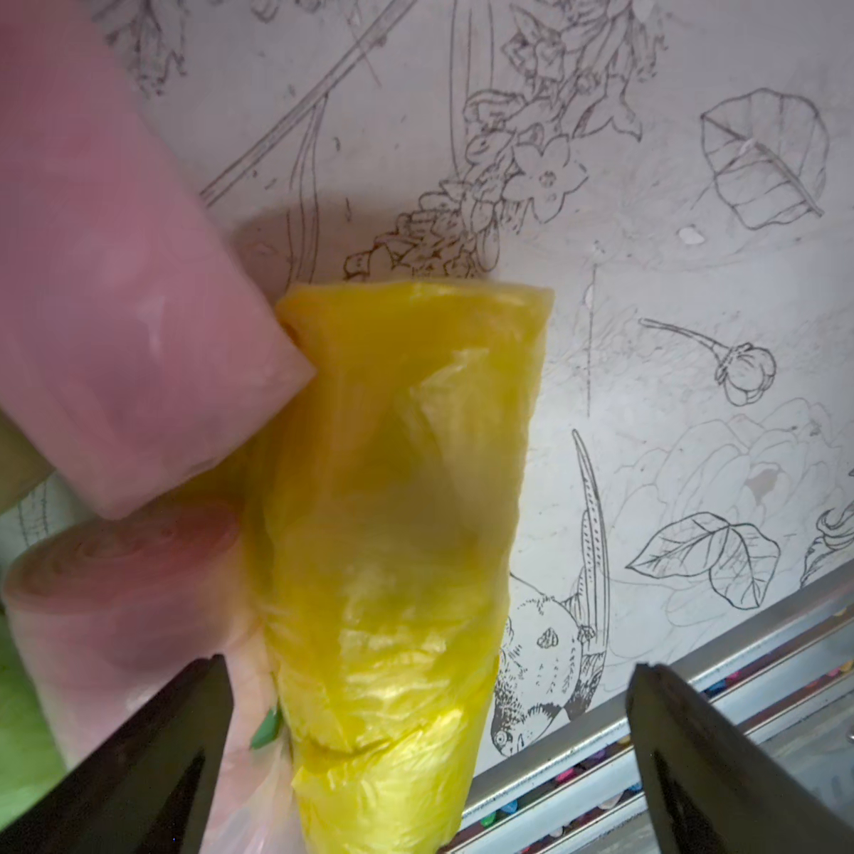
If the photo is trimmed a little at a time from the bottom, which of the pink roll @ 30,257 or the yellow roll @ 400,482 gets cut off first? The yellow roll
Should I tell a person facing the camera to turn to their left from the yellow roll @ 400,482 to find the pink roll @ 30,257? No
If a cloth is pulled across the picture starting from the right edge, which gets covered first: the yellow roll @ 400,482 or the pink roll @ 30,257? The yellow roll
